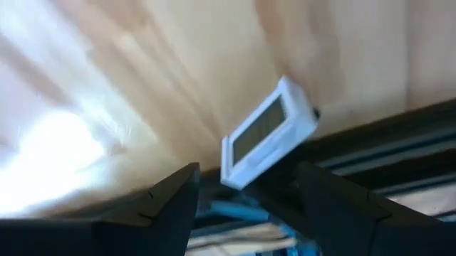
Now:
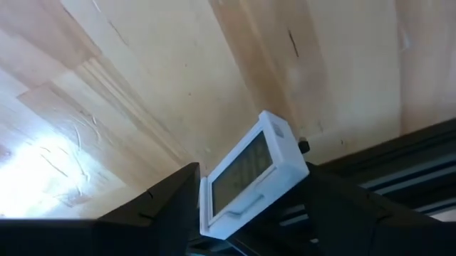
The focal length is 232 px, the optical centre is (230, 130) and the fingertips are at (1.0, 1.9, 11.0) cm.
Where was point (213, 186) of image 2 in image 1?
[234, 143]
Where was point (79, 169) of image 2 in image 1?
[122, 122]
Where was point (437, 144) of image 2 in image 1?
[439, 120]
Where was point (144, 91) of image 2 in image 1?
[184, 54]
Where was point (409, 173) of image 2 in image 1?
[409, 145]
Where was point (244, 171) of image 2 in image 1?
[263, 129]
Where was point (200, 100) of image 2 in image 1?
[229, 65]
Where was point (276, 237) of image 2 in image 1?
[288, 193]
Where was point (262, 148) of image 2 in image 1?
[280, 109]
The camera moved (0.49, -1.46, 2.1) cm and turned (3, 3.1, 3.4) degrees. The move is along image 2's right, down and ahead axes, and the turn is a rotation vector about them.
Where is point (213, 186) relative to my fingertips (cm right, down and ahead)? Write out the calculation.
Same point in image 1: (234, 143)
Lens distortion: small
Without the rotation = (234, 143) rotated by (-3, -3.1, -3.4) degrees = (223, 155)
Disparity in y = 155 - 186 = -31 px
Pixels from centre = 155 - 130 = 25 px
Depth = (focal length * move down - pixels from centre * move ahead) / disparity = (232 * (-1.46) - 25 * 2.1) / (-31) = (-338.72 - 52.5) / (-31) = -391.22 / (-31) = 12.6 cm
Right of the camera = (x - centre x) * depth / focal length = (213 - 230) * 12.6 / 232 = -0.9 cm
Down from the camera = (y - centre y) * depth / focal length = (186 - 130) * 12.6 / 232 = 3.0 cm
Offset = (right, down, depth) - fingertips = (-0.9, 3.0, 12.6) - (1.0, 1.9, 11.0) = (-1.9, 1.1, 1.6) cm
Between the fingers? maybe
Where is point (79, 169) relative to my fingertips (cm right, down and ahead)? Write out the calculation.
Same point in image 1: (122, 122)
Lens distortion: small
Without the rotation = (122, 122) rotated by (-3, -3.1, -3.4) degrees = (106, 141)
Disparity in y = 141 - 169 = -28 px
Pixels from centre = 141 - 130 = 11 px
Depth = (focal length * move down - pixels from centre * move ahead) / disparity = (232 * (-1.46) - 11 * 2.1) / (-28) = (-338.72 - 23.1) / (-28) = -361.82 / (-28) = 12.9 cm
Right of the camera = (x - centre x) * depth / focal length = (79 - 230) * 12.9 / 232 = -8.4 cm
Down from the camera = (y - centre y) * depth / focal length = (169 - 130) * 12.9 / 232 = 2.2 cm
Offset = (right, down, depth) - fingertips = (-8.4, 2.2, 12.9) - (1.0, 1.9, 11.0) = (-9.4, 0.3, 1.9) cm
Between the fingers? no
